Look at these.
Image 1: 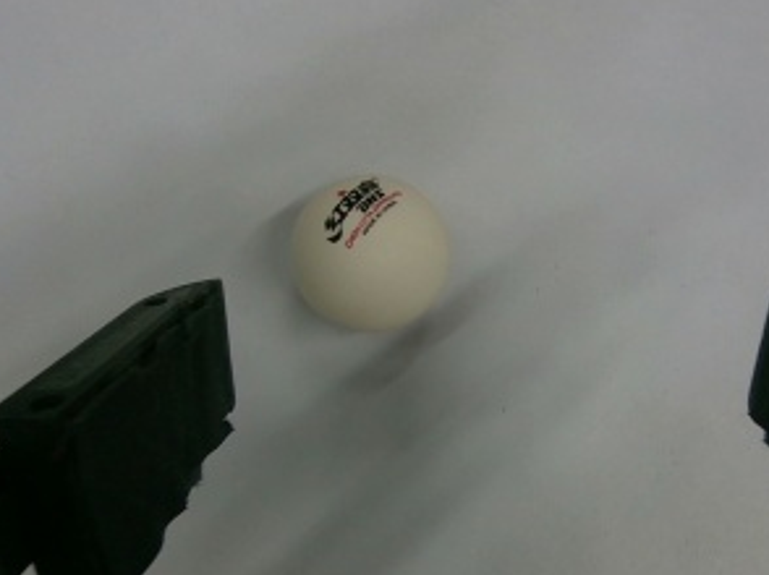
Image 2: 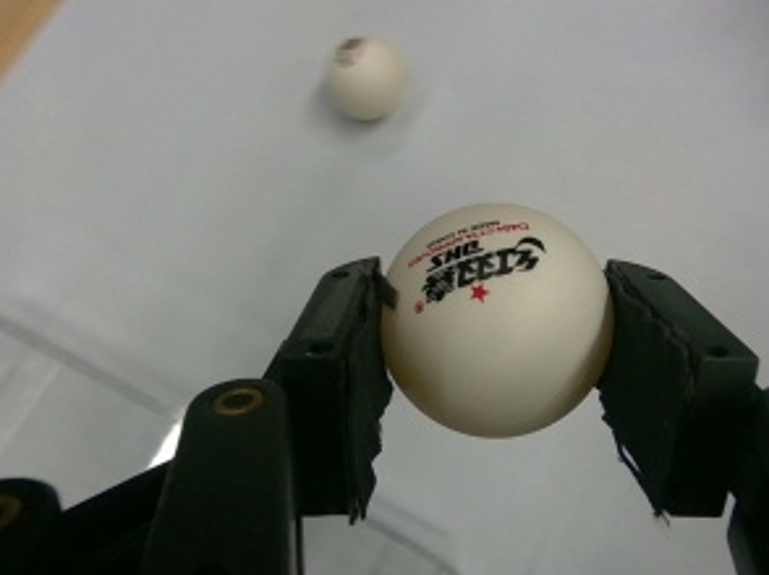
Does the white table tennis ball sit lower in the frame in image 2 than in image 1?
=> No.
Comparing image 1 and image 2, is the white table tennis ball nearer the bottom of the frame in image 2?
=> No.
